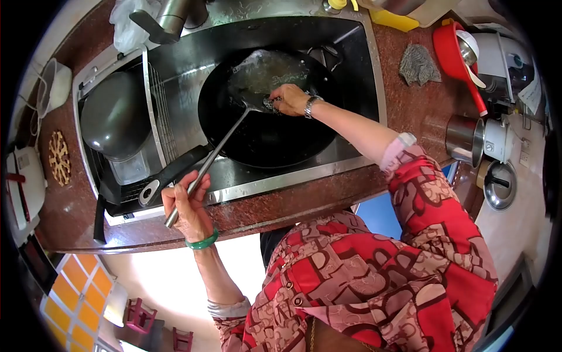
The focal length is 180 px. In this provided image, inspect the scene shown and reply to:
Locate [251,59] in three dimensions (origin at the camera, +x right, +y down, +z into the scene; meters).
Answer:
(-0.079, -0.302, 0.397)

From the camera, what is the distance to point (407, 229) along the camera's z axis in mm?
175

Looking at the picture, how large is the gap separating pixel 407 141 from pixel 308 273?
23.7 cm

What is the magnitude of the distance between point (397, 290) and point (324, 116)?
294 mm

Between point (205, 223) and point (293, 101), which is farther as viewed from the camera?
point (293, 101)

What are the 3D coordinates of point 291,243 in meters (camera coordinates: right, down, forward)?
(0.021, 0.148, 0.375)

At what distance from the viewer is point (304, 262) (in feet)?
0.76

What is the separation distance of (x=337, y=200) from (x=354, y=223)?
90 mm

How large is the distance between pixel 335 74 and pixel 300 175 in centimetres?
26.9

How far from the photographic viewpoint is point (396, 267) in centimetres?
13.9

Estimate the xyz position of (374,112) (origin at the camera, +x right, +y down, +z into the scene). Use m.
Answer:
(0.204, -0.139, 0.346)

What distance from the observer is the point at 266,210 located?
36.2 centimetres

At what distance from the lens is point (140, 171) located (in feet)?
0.97

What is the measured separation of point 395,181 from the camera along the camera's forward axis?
233 mm

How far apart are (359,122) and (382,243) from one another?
0.655 feet

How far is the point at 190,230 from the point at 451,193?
1.224ft

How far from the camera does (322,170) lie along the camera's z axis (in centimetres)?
35.1

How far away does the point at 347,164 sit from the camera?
0.36m

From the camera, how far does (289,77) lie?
0.43m
